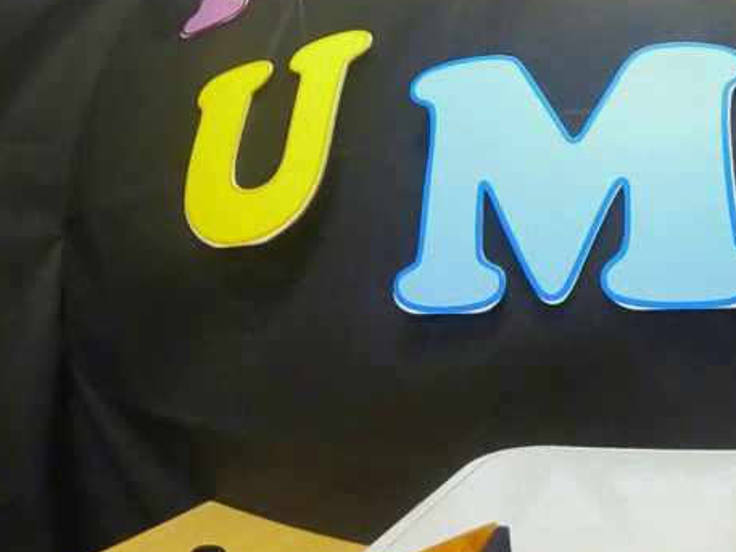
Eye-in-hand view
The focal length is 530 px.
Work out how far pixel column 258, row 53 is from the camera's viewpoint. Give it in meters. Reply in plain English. Pixel column 258, row 53 has a depth from the camera of 0.692 m.
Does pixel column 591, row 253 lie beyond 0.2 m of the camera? yep
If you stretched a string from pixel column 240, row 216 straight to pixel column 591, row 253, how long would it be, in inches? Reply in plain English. The straight-line distance between pixel column 240, row 216 and pixel column 591, row 253 is 16.9 in.
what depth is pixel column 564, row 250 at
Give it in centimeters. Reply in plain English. The estimated depth of pixel column 564, row 250 from the camera is 41.5 cm.
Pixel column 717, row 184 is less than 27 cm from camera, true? nope
